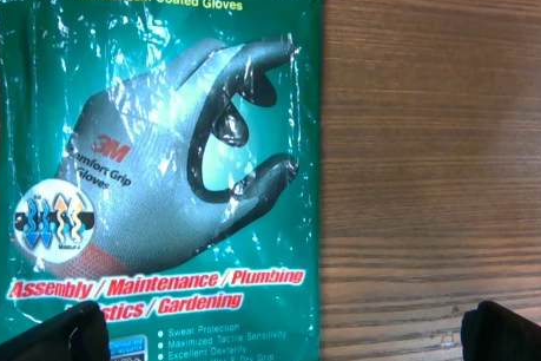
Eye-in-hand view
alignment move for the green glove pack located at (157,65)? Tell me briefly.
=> It needs 5.3 cm to the left and 4.8 cm up.
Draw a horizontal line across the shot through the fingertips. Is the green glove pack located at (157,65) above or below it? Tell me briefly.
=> In the shot, the green glove pack located at (157,65) is above the fingertips.
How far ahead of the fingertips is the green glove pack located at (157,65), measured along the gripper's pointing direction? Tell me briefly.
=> 8.8 cm in the pointing direction.
